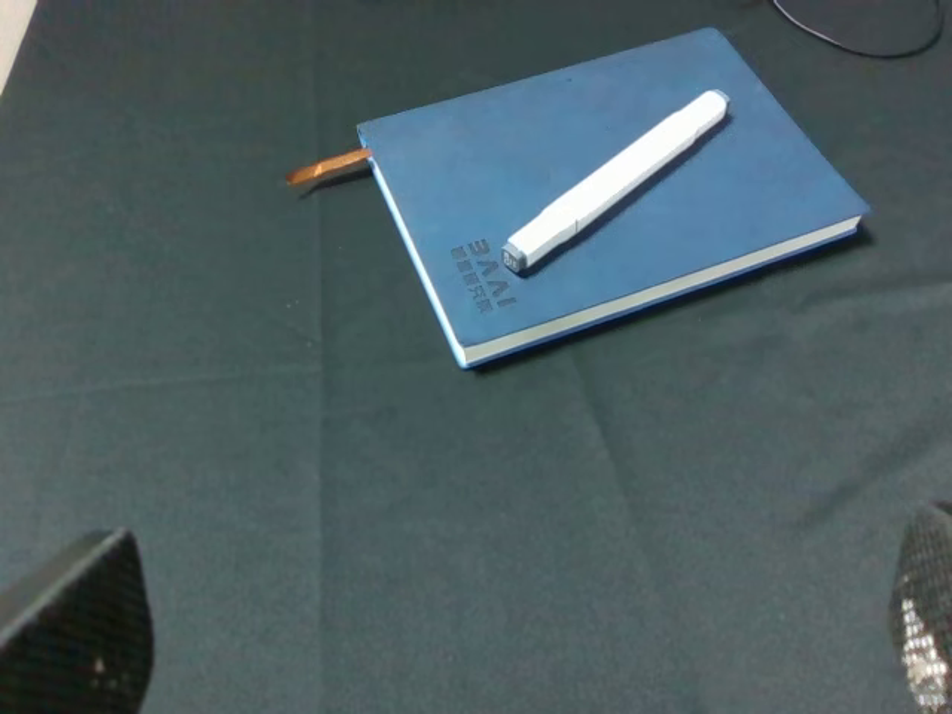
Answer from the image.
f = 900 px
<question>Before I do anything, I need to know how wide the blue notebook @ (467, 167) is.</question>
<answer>approx. 20.7 cm</answer>
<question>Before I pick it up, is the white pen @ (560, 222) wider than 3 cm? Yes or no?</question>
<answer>no</answer>
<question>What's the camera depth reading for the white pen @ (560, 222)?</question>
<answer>approx. 40.8 cm</answer>
